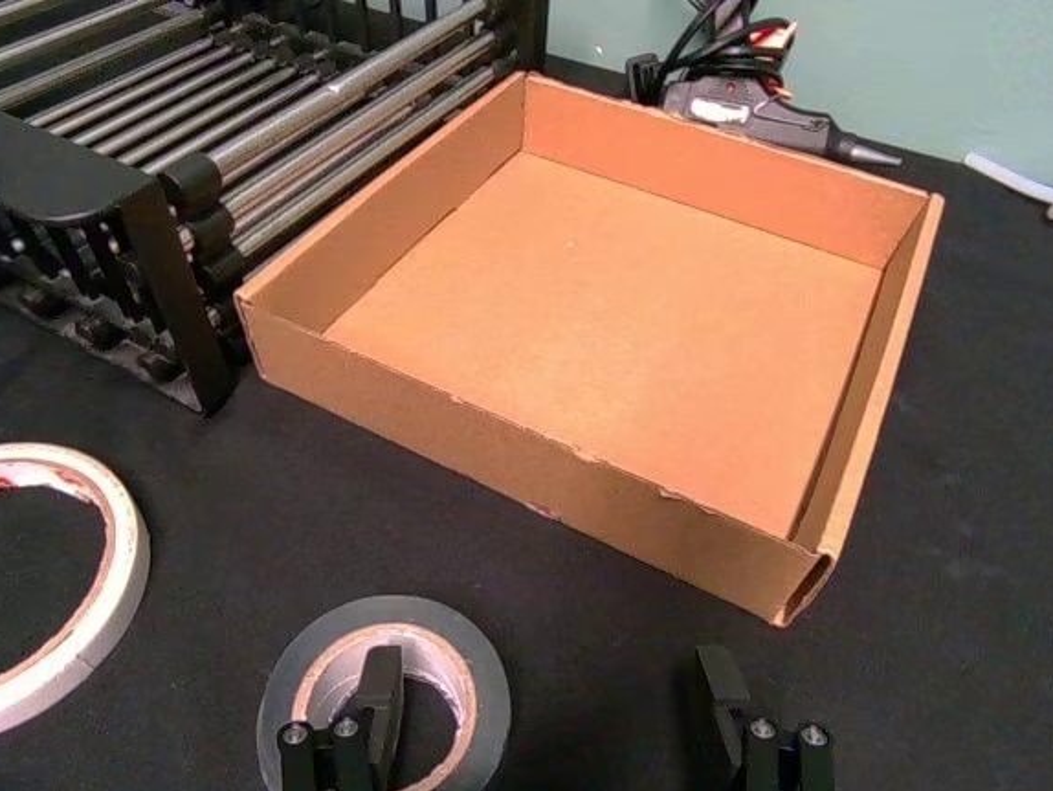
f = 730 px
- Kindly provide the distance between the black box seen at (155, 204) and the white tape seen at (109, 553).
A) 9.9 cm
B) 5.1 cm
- A
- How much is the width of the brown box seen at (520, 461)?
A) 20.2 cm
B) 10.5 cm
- A
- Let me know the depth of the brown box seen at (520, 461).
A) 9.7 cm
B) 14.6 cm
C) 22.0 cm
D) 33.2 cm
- C
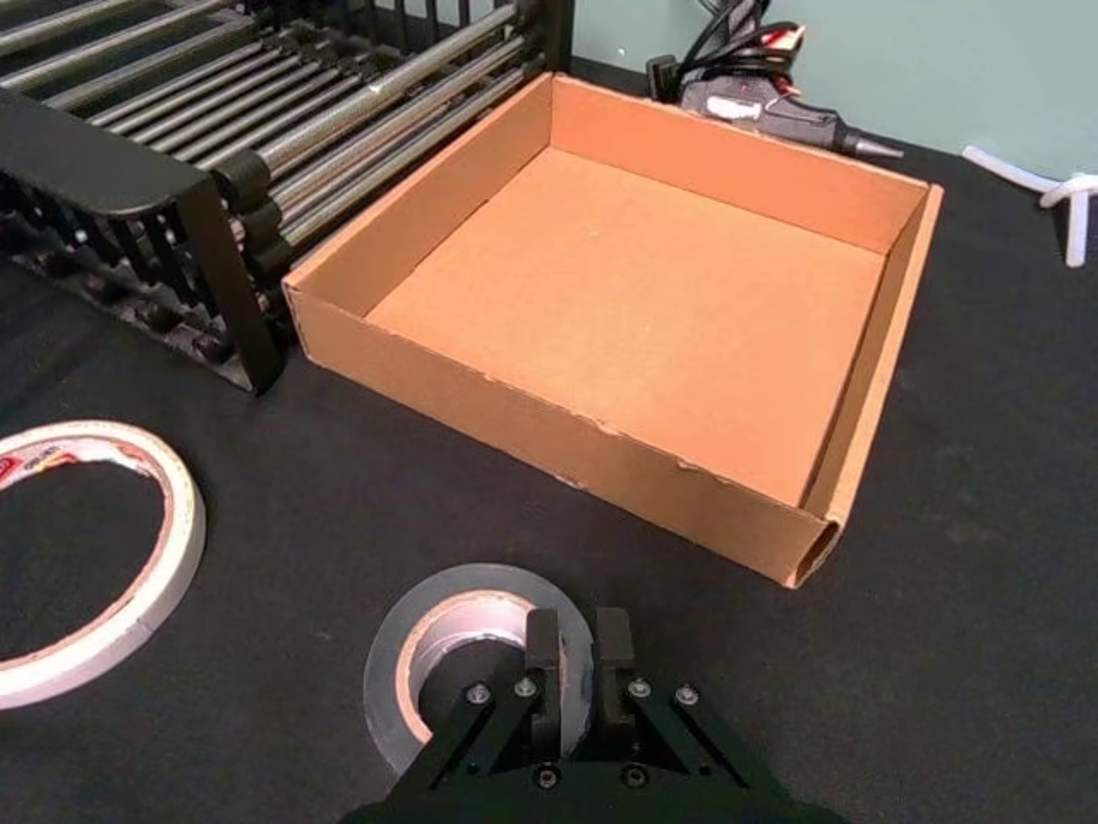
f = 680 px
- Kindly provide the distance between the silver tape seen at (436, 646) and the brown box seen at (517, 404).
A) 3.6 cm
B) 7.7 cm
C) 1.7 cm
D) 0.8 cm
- B
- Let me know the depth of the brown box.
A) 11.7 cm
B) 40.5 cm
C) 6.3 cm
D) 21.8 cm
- D
